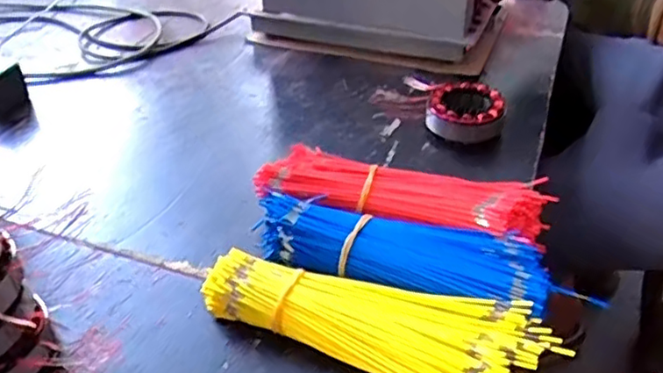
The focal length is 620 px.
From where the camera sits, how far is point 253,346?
0.489 meters

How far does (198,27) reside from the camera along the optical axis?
0.971m

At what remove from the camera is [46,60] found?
2.921 ft

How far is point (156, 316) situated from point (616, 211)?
54.7 centimetres

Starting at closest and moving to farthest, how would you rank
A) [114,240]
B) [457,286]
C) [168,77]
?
[457,286]
[114,240]
[168,77]

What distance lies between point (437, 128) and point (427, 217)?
6.71 inches

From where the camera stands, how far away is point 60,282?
539 mm

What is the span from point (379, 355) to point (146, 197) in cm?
31.7

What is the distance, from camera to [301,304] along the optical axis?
0.469m

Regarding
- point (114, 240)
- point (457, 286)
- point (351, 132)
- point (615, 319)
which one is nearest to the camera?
point (457, 286)

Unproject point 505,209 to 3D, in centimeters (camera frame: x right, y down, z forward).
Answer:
(15.3, 2.0, 54.6)

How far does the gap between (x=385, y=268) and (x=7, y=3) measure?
0.907 metres

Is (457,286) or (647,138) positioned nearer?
(457,286)

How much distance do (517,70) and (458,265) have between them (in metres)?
0.451

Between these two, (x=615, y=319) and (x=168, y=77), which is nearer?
(x=168, y=77)

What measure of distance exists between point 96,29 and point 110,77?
7.00 inches

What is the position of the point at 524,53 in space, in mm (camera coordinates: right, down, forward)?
(269, -186, 861)

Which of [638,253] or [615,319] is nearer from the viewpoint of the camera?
[638,253]

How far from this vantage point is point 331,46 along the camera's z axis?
0.902 metres

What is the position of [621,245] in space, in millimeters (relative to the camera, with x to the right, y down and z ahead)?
(355, 72, 760)

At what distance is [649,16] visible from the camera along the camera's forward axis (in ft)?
2.285

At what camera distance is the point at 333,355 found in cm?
46.2

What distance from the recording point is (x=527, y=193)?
0.576 m
